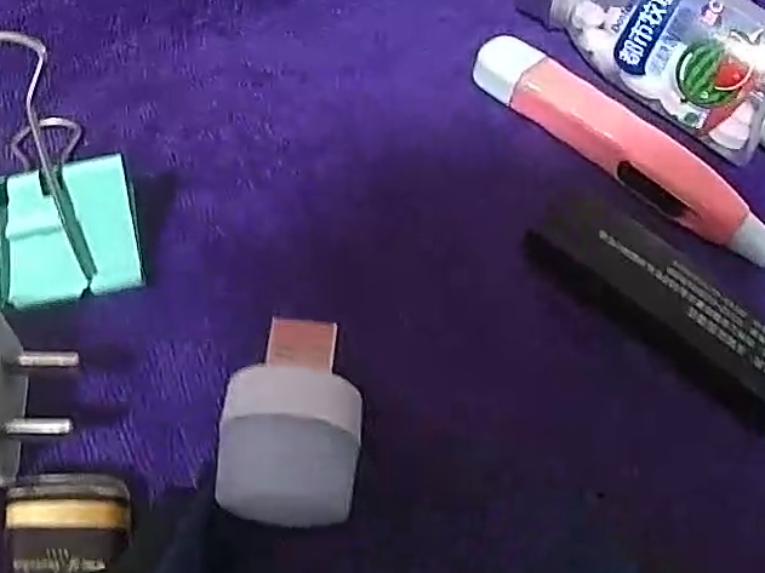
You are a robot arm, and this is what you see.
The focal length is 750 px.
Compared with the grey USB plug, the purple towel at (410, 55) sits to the right in the photo.
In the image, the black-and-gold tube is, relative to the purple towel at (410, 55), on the left.
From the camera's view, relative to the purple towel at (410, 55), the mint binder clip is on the left.
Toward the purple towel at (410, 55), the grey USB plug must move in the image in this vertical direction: up.
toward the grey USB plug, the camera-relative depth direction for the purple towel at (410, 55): closer
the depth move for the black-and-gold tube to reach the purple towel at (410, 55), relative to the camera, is farther
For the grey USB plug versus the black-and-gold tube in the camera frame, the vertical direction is up.
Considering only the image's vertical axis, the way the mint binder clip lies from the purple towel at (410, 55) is down.
